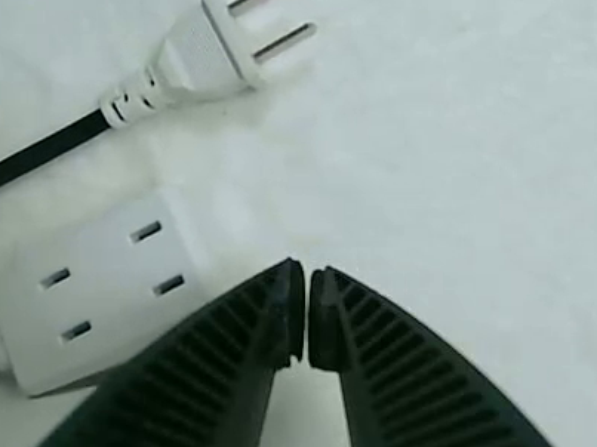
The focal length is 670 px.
What's the depth of the outlet socket at (104, 290) in this frame, in cm?
~14.2 centimeters
distance camera the counter at (571, 67)
Answer in cm.
~15.4 centimeters
What's the camera's distance to the spot at (156, 28), in cm?
~16.6 centimeters
